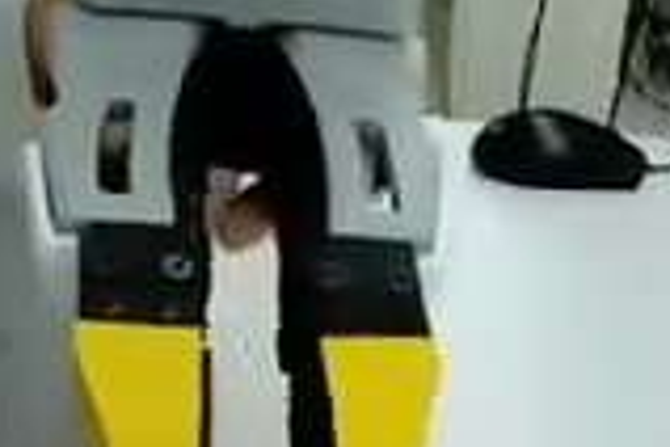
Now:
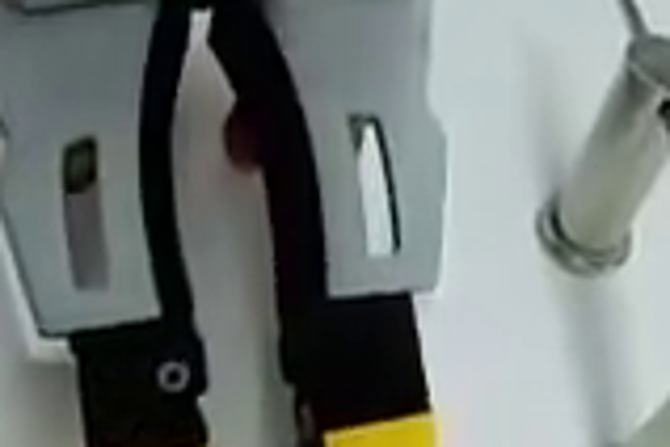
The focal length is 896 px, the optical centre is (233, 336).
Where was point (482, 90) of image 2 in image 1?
out of view
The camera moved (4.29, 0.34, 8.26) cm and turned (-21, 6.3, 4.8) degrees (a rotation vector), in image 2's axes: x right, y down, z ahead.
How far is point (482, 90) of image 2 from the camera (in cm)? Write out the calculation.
Same point in image 1: out of view, so can't triangulate
Depth by eye ≈ 25.1 cm
